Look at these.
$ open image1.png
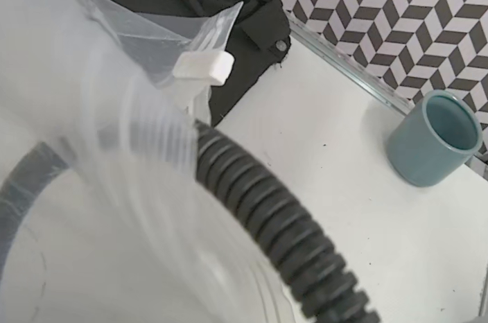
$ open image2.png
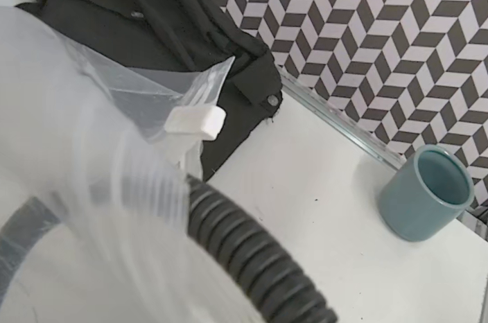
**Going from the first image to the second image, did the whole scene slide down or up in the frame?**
down

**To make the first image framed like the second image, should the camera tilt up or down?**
up

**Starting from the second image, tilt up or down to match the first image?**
down

